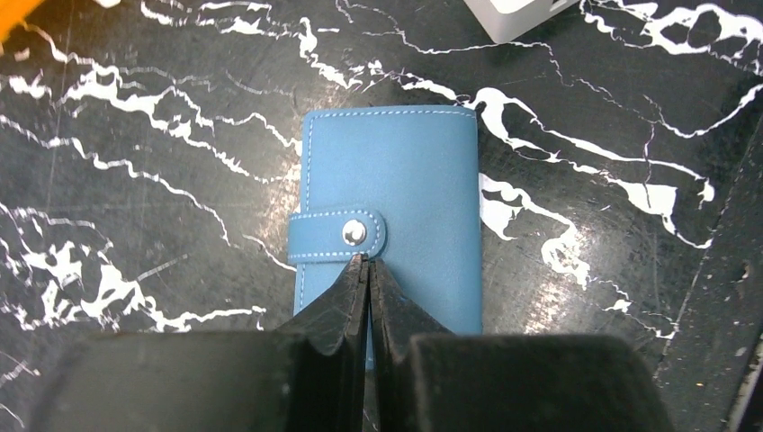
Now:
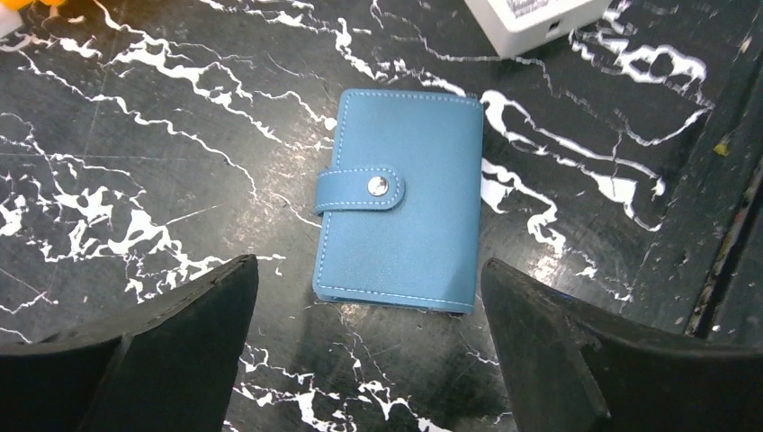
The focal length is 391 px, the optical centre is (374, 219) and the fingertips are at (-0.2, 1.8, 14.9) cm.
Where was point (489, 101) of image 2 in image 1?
[484, 101]
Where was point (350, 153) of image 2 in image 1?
[320, 191]
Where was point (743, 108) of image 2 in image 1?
out of view
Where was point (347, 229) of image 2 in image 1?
[324, 284]
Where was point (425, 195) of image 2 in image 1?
[410, 237]
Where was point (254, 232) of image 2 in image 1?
[229, 282]
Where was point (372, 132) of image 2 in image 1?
[342, 163]
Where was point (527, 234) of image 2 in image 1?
[542, 263]
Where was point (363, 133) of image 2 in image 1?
[332, 165]
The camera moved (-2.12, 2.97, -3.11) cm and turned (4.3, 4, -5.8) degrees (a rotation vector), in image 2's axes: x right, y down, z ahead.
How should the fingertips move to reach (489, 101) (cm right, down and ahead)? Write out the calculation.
Same point in image 1: (484, 101)
Lens distortion: small
With the camera's turn undone = (484, 101) rotated by (-4.3, -4, 5.8) degrees = (463, 144)
Disparity in y = 144 − 101 = 43 px
Pixels from centre = 144 − 219 = -75 px
Depth = (focal length × move down − pixels from centre × move ahead) ÷ disparity = (391 × 2.97 − (-75) × (-3.11)) ÷ 43 = (1161.27 − 233.25) ÷ 43 = 928.02 ÷ 43 = 21.6 cm
Right of the camera = (x − centre x) × depth ÷ focal length = (489 − 374) × 21.6 ÷ 391 = 6.4 cm
Down from the camera = (y − centre y) × depth ÷ focal length = (101 − 219) × 21.6 ÷ 391 = -6.5 cm
Offset = (right, down, depth) − fingertips = (6.4, -6.5, 21.6) − (-0.2, 1.8, 14.9) = (6.6, -8.3, 6.7) cm
Between the fingers? no
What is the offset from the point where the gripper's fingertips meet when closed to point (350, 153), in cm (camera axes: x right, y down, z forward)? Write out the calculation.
Same point in image 1: (320, 191)
Lens distortion: small
With the camera's turn undone = (320, 191) rotated by (-4.3, -4, 5.8) degrees = (294, 213)
Disparity in y = 213 − 153 = 60 px
Pixels from centre = 213 − 219 = -6 px
Depth = (focal length × move down − pixels from centre × move ahead) ÷ disparity = (391 × 2.97 − (-6) × (-3.11)) ÷ 60 = (1161.27 − 18.66) ÷ 60 = 1142.61 ÷ 60 = 19.0 cm
Right of the camera = (x − centre x) × depth ÷ focal length = (350 − 374) × 19.0 ÷ 391 = -1.2 cm
Down from the camera = (y − centre y) × depth ÷ focal length = (153 − 219) × 19.0 ÷ 391 = -3.2 cm
Offset = (right, down, depth) − fingertips = (-1.2, -3.2, 19.0) − (-0.2, 1.8, 14.9) = (-1.0, -5.0, 4.1) cm
Between the fingers? no
